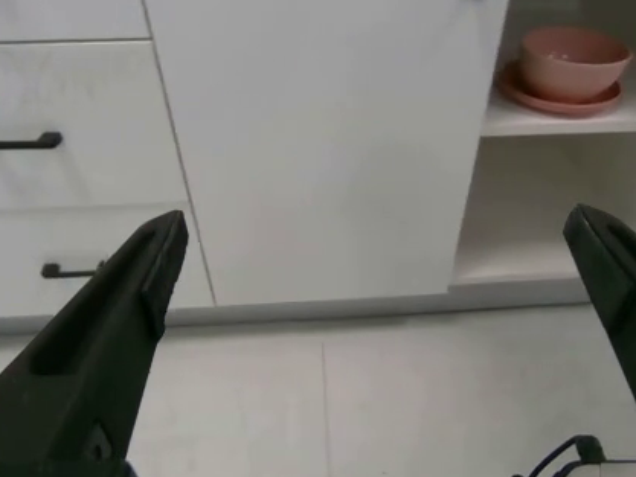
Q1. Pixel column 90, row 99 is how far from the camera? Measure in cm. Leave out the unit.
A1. 59.2

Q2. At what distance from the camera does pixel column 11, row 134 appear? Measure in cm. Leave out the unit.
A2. 61.9

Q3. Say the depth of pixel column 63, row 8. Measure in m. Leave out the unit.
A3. 0.533

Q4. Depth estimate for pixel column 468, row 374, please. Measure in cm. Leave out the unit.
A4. 81.9

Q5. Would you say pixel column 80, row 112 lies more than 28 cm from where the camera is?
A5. yep

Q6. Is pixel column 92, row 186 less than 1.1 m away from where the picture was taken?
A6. yep

